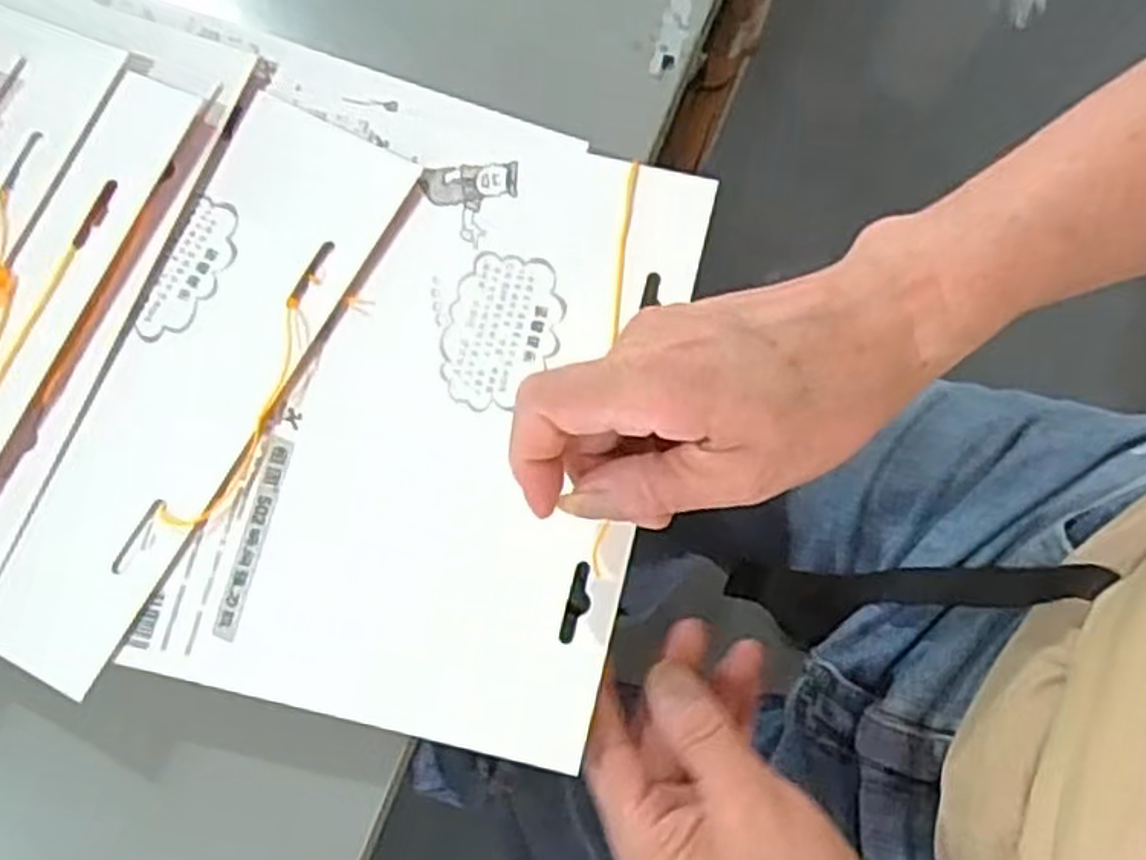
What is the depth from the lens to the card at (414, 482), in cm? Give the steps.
Edge pixels: (537, 154), (393, 733)
Actual size parallel to the image plane ≈ 22.6 cm
Size in the image = √((537 − 393)² + (733 − 154)²) = 597 px
Focal length ≈ 950 px
Depth = focal length × actual size / size in the image = 950 × 22.6 / 597 = 36.0 cm
